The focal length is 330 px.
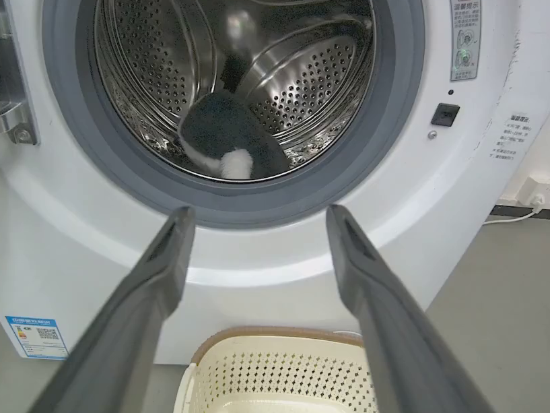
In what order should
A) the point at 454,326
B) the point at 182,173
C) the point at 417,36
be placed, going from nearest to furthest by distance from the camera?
the point at 417,36
the point at 182,173
the point at 454,326

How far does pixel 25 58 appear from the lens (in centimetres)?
26.8

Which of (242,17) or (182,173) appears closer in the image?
(182,173)

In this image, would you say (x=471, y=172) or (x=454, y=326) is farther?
(x=454, y=326)

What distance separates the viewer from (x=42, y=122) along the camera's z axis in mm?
302

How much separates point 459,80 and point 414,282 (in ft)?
0.850

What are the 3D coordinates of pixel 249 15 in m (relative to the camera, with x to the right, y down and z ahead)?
(-0.049, -0.353, 0.596)

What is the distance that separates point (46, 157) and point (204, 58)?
1.324ft

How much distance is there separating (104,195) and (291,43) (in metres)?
0.467

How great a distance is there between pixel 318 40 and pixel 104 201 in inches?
19.72

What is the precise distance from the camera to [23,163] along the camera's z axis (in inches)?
12.66

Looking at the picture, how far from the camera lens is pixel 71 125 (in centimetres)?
30.4

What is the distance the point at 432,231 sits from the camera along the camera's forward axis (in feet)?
1.283

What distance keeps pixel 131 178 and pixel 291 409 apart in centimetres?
43.2

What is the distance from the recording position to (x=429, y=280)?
44.2cm

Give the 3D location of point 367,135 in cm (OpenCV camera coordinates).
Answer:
(9.5, -7.4, 34.4)

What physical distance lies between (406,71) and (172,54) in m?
0.485

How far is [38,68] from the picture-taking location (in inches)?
10.80

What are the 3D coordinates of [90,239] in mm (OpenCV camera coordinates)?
(-213, 38, 372)

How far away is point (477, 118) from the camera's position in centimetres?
32.4

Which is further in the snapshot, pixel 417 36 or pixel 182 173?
pixel 182 173

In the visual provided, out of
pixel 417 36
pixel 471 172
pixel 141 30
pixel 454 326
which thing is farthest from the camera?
pixel 454 326

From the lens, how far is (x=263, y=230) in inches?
15.77
